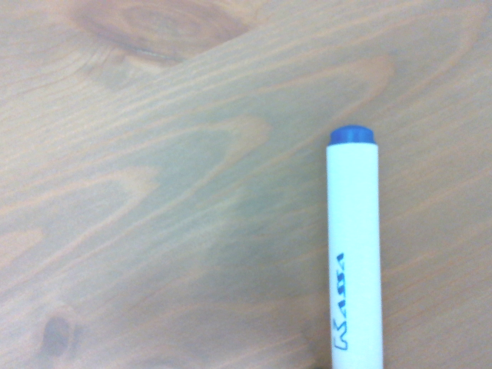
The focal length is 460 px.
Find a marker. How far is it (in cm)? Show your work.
Pixel: (354, 254)
Endpoints: (328, 247), (380, 246)
Span in pixels = sqrt((380 - 328)**2 + (247 - 246)**2) = 52 px
Physical span ~ 1.4 cm
Depth = focal length * physical span / span in pixels = 460 * 1.4 / 52 = 12.4 cm
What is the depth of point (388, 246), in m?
0.147
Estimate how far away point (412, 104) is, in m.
0.152
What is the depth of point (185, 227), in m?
0.146
